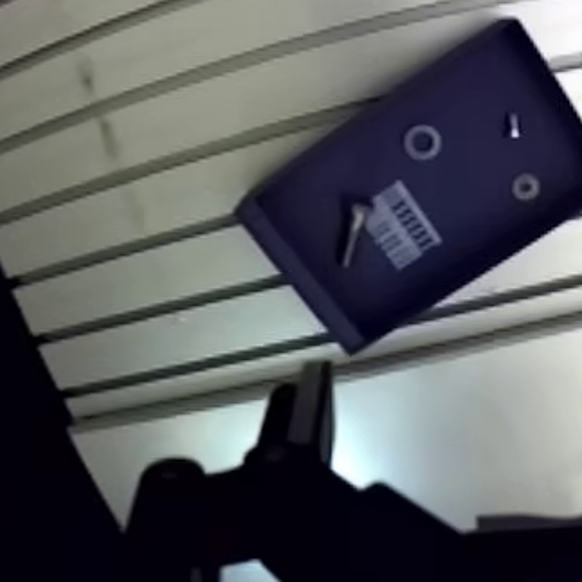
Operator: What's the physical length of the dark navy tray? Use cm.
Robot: Roughly 20.8 centimeters
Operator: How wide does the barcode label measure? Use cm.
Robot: Roughly 3.7 centimeters
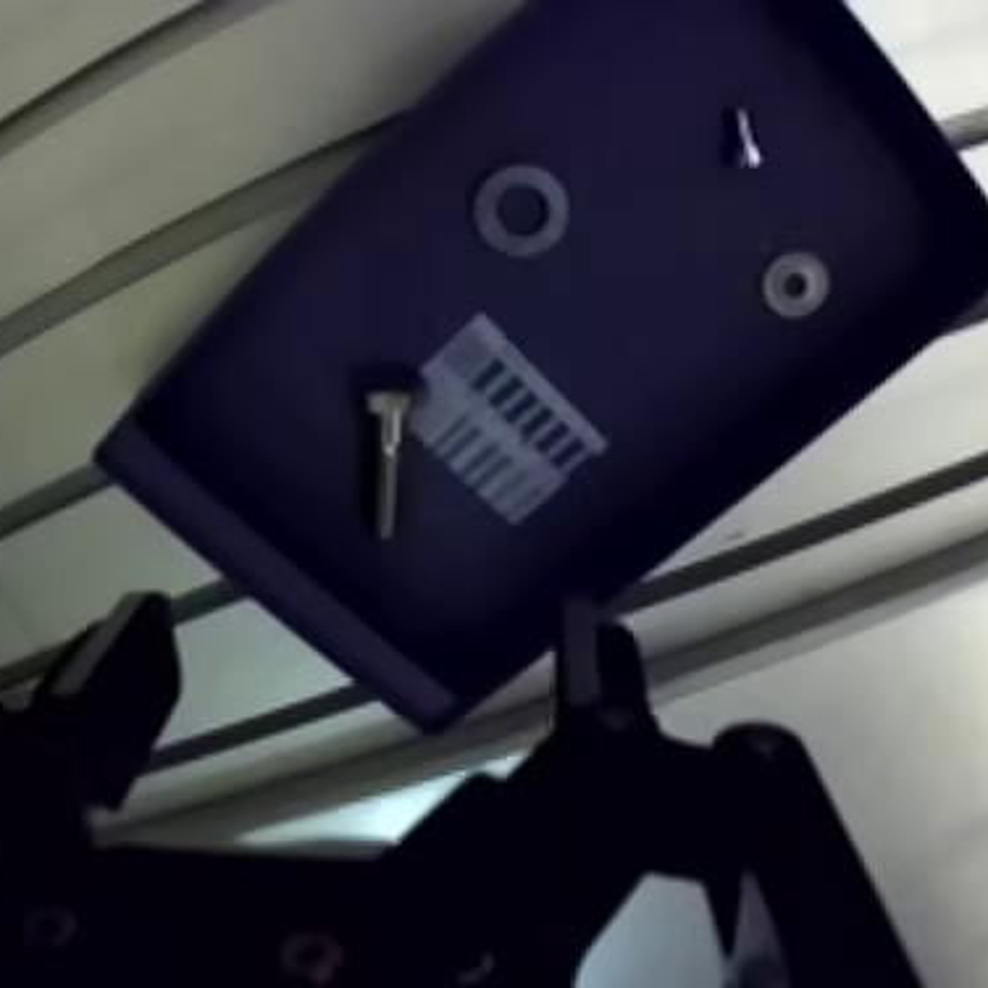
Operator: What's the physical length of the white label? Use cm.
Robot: Roughly 4.9 centimeters
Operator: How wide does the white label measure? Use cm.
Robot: Roughly 3.5 centimeters
